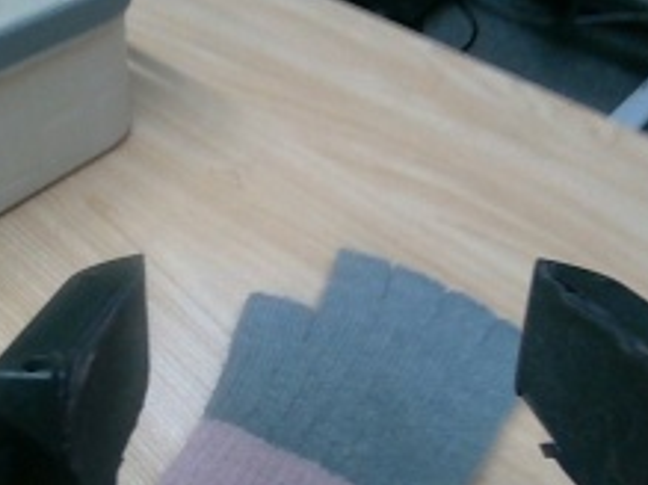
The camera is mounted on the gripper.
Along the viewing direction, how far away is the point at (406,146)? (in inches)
It's roughly 14.0 inches from the lens.
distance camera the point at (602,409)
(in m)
Depth: 0.083 meters.
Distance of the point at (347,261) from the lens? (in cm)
Maybe 28.3 centimeters.
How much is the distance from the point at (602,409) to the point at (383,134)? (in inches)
roughly 11.4 inches
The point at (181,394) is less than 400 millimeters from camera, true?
yep
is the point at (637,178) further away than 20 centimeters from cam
yep
